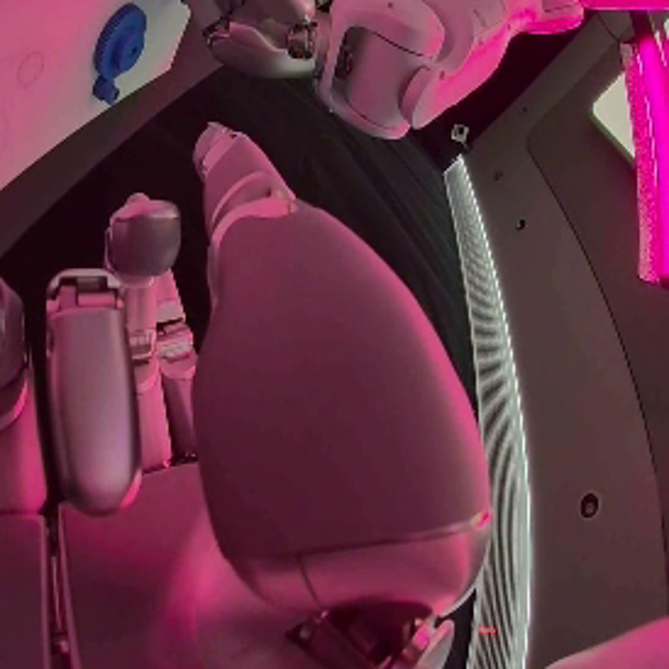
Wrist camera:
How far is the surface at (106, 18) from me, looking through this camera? 0.160 m.
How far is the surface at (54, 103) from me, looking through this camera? 0.163 m.
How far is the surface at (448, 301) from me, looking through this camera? 1.647 m.
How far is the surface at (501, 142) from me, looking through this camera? 2.416 m.
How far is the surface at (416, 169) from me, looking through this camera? 2.068 m.
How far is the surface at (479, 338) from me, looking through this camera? 1.699 m.
